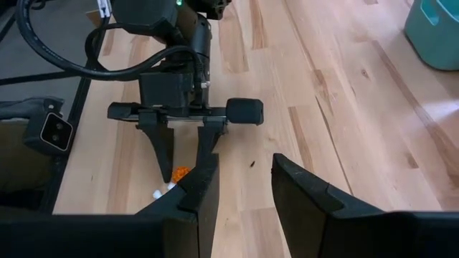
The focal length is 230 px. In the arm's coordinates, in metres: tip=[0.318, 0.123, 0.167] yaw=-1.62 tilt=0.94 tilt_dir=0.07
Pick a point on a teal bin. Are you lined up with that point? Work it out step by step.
Teal bin: pixel (432, 21)
Spot straight below the gripper: (262, 231)
Error right in the image ≈ 0.256 m
Error up in the image ≈ 0.257 m
Image right, in the arm's axes = (cos(yaw), sin(yaw)) = (cos(-1.62), sin(-1.62)) = (-0.049, -0.999)
Image up, in the arm's axes = (-sin(yaw), cos(yaw)) = (0.999, -0.049)
Move = error right * image right + error up * image up = 0.256 * (-0.049, -0.999) + 0.257 * (0.999, -0.049) = (0.244, -0.268) m
Target = tip + move = (0.318, 0.123) + (0.244, -0.268) = (0.562, -0.145) m
Distance to move = sqrt(0.244^2 + (-0.268)^2) = 0.362 m
Lined up (within 0.02 m)? 0.362 >= 0.02, so no
